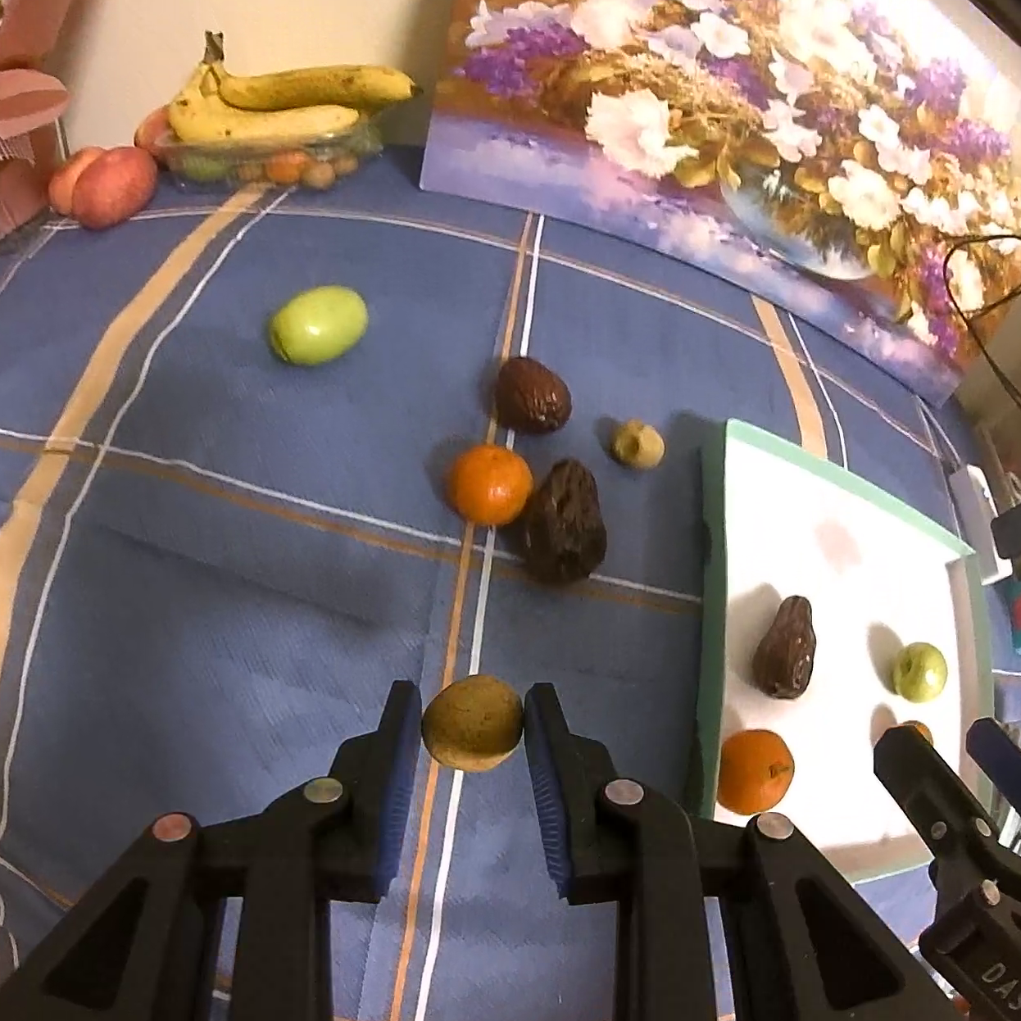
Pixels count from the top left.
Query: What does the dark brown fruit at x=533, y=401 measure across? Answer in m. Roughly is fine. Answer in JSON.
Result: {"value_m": 0.04}
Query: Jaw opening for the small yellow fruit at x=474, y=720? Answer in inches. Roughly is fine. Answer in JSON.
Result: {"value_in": 1}
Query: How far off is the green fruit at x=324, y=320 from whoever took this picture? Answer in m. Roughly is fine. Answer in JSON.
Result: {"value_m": 0.21}
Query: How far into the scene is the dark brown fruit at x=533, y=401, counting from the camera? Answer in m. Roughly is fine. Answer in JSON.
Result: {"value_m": 0.22}
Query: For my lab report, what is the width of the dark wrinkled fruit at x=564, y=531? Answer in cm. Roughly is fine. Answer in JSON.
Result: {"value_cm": 3}
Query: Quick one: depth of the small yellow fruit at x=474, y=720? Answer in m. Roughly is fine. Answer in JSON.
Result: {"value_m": 0.11}
